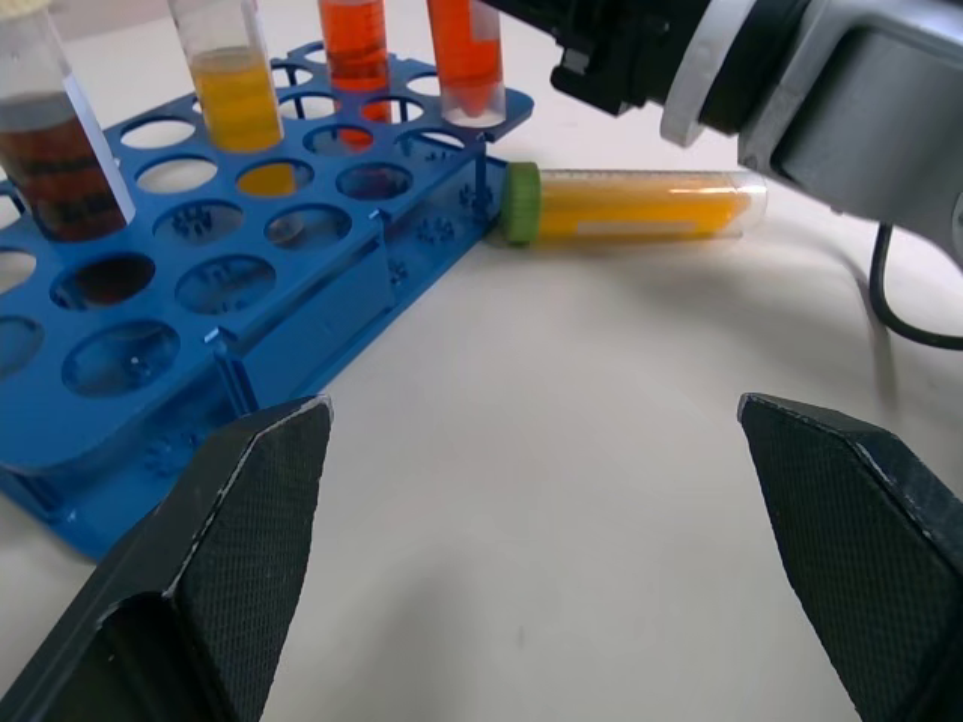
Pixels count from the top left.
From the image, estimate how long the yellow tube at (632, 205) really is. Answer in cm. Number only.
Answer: 11.8
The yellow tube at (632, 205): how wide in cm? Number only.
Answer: 3.0
